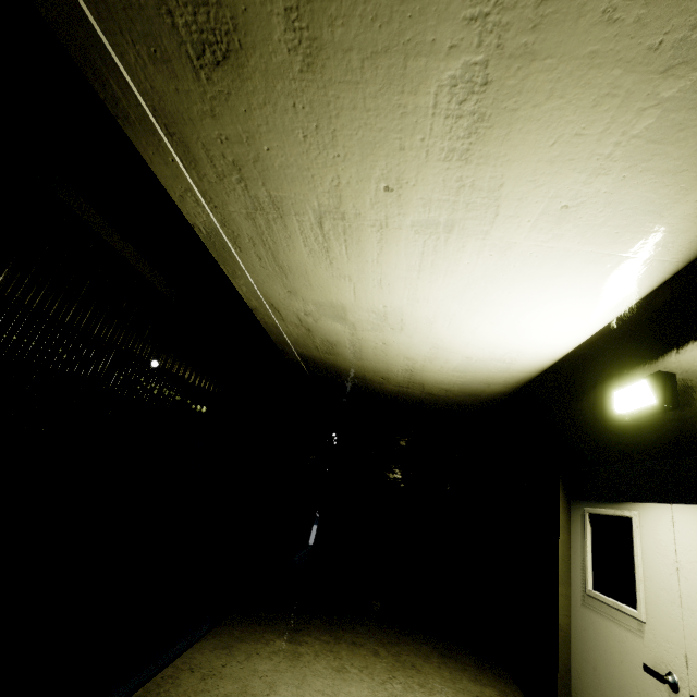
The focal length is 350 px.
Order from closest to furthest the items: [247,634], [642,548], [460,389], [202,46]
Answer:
[202,46]
[642,548]
[247,634]
[460,389]

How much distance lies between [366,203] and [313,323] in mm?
2236

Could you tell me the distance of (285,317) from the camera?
4.39m

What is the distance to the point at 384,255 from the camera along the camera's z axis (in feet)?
9.19

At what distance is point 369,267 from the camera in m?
3.00

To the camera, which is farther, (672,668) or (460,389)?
(460,389)

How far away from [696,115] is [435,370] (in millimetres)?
3718

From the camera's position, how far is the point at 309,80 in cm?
169

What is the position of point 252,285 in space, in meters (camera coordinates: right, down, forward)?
(-1.05, -0.68, 3.79)

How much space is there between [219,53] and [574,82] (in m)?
1.61

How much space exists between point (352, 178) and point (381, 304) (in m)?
1.54

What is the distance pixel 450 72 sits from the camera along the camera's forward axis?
152 centimetres

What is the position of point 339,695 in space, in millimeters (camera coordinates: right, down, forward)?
(-84, 3134, 3148)

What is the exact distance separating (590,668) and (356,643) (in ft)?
8.17

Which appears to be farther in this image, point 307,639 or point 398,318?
point 307,639

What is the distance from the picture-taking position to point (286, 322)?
179 inches

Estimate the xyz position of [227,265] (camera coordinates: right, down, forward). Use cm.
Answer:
(-122, -84, 350)

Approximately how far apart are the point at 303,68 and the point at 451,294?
6.65 feet

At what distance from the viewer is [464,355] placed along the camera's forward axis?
4.24 metres

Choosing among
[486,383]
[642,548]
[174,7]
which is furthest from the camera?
[486,383]

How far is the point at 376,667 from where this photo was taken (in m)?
3.82

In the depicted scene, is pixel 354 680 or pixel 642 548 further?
pixel 354 680

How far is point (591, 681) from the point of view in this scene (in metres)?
3.10
